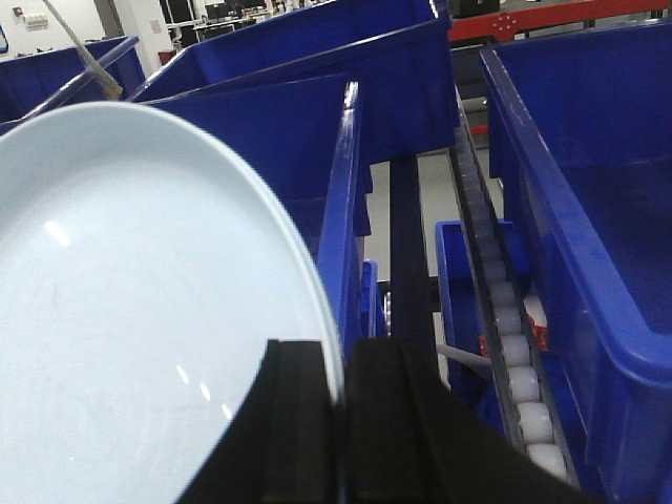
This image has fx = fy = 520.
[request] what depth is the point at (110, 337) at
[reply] 16.9 cm
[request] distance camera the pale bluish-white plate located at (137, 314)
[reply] 16.7 cm
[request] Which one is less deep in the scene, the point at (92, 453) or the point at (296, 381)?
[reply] The point at (296, 381)
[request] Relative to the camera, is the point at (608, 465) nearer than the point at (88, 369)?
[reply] No
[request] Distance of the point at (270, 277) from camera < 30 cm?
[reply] Yes
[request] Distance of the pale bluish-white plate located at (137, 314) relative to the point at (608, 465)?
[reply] 30.5 cm
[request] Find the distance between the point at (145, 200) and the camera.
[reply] 16.9 cm
